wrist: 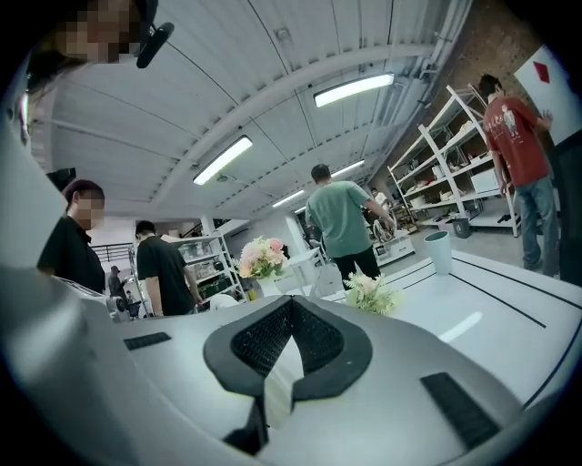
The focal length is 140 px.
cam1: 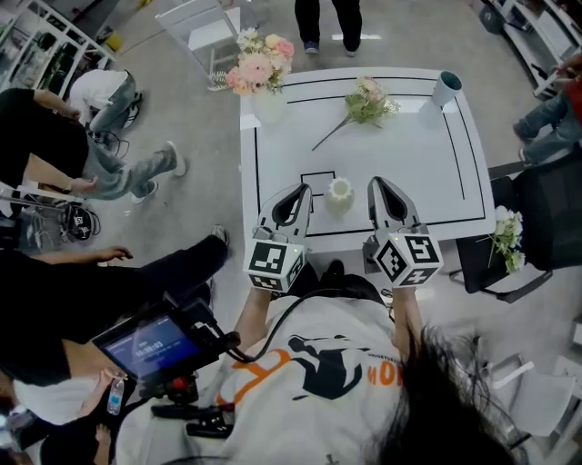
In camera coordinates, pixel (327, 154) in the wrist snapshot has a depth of 11.7 ft.
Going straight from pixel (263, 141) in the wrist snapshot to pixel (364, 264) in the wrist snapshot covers 8.2 ft.
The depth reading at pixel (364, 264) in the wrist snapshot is 3.9 ft.
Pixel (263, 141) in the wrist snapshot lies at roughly 7.4 ft from the camera.
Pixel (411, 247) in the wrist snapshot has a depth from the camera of 6.4 ft.
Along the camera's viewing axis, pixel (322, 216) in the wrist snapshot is 4.1 ft out.
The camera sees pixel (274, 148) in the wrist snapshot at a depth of 8.4 ft.
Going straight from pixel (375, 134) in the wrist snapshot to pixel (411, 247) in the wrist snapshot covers 10.0 ft.
